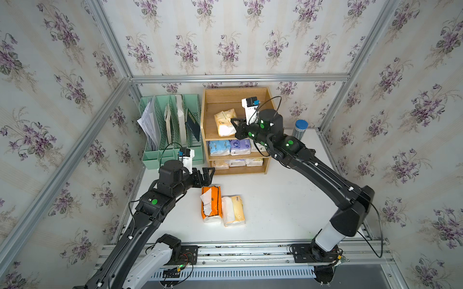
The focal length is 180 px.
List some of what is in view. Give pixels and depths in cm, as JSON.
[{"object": "white-blue tissue pack bottom shelf", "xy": [238, 162], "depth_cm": 97.9}]
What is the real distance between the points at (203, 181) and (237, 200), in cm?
29.0
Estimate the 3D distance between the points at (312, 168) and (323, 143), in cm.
80.7
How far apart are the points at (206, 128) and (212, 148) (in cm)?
11.5
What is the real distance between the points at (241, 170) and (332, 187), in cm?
57.5
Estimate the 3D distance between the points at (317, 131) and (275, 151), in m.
0.88
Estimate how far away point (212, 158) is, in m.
0.87
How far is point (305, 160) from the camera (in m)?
0.49
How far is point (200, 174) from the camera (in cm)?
61.9
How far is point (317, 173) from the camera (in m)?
0.47
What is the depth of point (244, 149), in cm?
84.3
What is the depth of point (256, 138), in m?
0.59
